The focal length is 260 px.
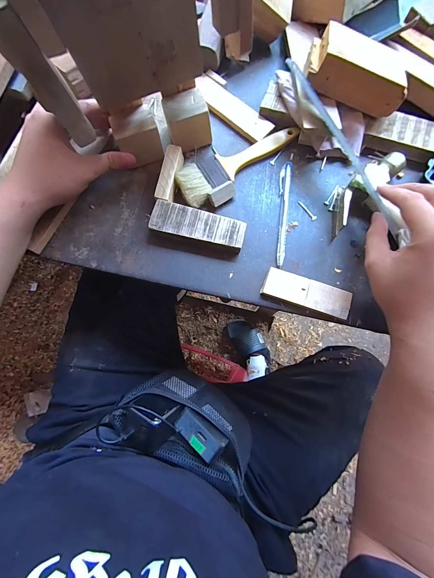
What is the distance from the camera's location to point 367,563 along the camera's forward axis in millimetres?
245

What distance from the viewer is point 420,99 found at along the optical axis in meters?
0.324

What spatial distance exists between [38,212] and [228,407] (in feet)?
1.229

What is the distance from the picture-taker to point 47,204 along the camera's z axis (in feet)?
0.933

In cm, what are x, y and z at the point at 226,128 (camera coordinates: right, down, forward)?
(1.2, -21.3, 34.7)

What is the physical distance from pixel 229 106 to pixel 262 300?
0.261 meters

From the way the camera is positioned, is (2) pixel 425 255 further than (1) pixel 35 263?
No

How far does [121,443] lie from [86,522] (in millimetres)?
139

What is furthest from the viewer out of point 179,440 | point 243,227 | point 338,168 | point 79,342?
point 79,342

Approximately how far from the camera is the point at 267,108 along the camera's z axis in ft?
1.097

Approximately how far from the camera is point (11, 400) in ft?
2.869

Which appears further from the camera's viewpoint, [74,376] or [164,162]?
[74,376]

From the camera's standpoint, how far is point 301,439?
0.433 m

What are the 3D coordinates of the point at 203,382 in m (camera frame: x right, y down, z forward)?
(-0.024, 0.161, 0.447)

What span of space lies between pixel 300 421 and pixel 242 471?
5.51 inches

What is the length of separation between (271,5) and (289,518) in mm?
709

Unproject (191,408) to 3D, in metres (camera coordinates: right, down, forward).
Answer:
(-0.036, 0.168, 0.366)

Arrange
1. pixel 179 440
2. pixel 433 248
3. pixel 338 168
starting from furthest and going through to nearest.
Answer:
pixel 179 440
pixel 338 168
pixel 433 248

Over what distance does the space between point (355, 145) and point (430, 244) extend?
178 millimetres

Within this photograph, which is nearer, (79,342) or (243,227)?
(243,227)

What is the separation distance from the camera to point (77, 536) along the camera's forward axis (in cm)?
19.2

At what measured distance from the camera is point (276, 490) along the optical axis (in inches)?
15.70

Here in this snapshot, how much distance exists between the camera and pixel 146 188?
334mm
